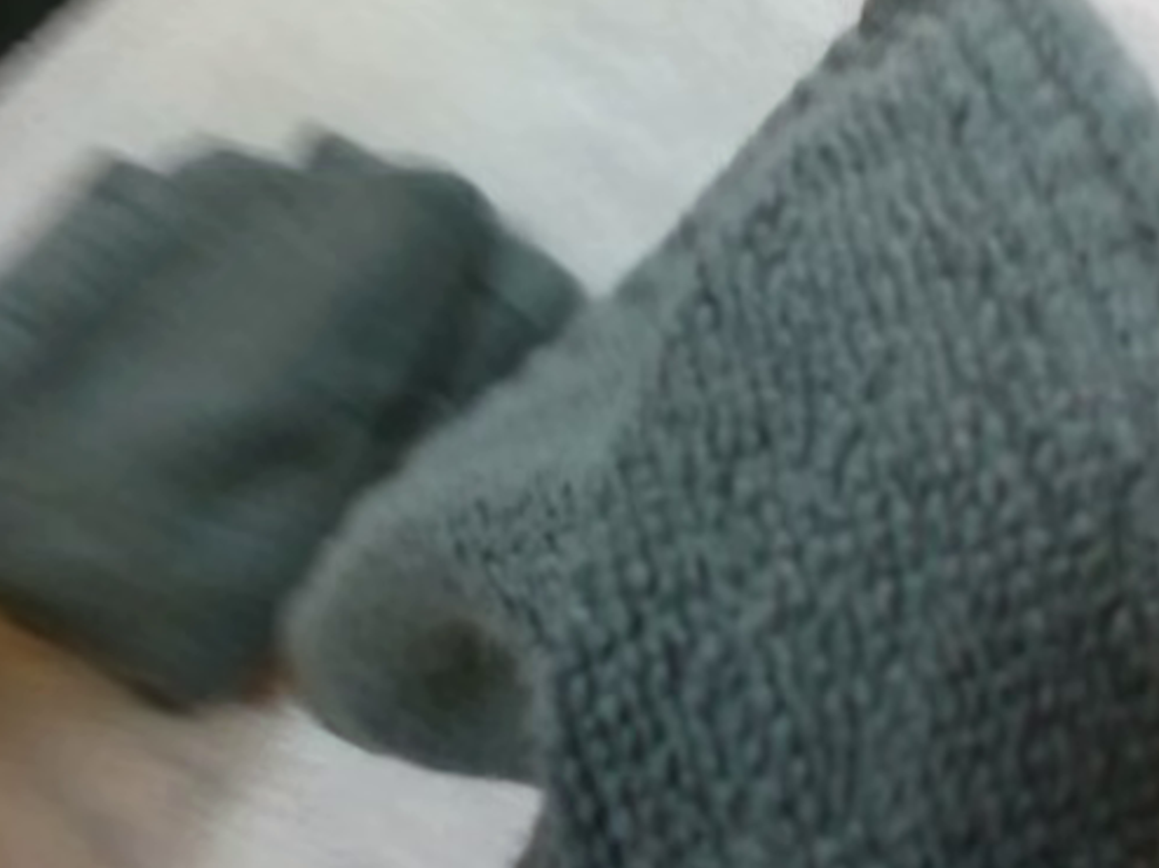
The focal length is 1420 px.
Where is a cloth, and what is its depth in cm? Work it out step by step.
Pixel: (127, 449)
Edges: (7, 609), (389, 164)
Apparent span = √((389 - 7)² + (609 - 164)²) = 586 px
Physical span ≈ 14.8 cm
Distance from the camera = focal length × physical span / apparent span = 1420 × 14.8 / 586 = 35.9 cm
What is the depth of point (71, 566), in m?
0.330
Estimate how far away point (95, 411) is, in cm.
35.3
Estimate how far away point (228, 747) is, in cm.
36.6
